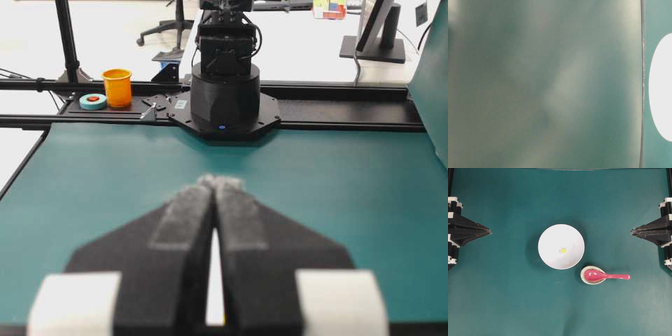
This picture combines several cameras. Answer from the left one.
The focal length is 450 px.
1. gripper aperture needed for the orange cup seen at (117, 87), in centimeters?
5.1 centimeters.
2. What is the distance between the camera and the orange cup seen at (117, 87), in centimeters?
87.8 centimeters.
